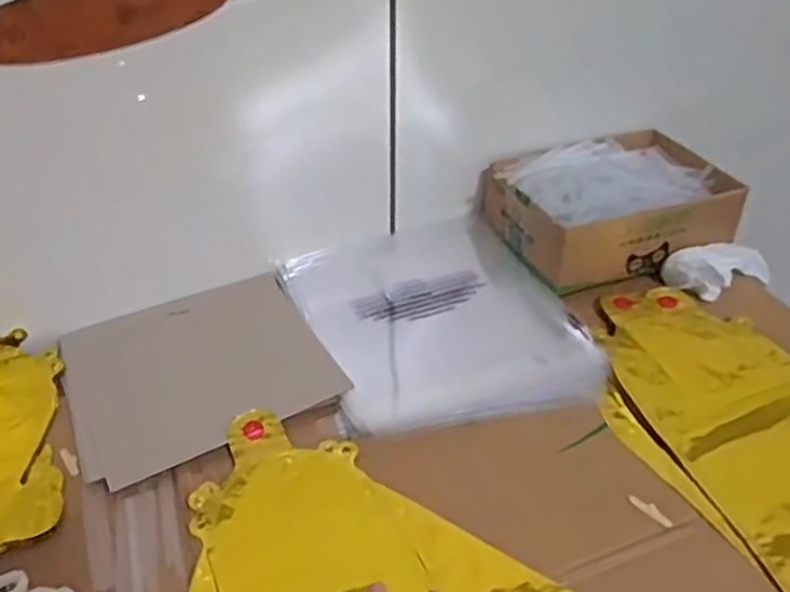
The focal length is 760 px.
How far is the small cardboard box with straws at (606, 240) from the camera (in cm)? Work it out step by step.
Edge pixels: (495, 235), (743, 182)
True span ≈ 22.9 cm
Span in the image = √((743 - 495)² + (235 - 182)²) = 254 px
Distance = focal length · true span / span in the image = 760 · 22.9 / 254 = 68.5 cm
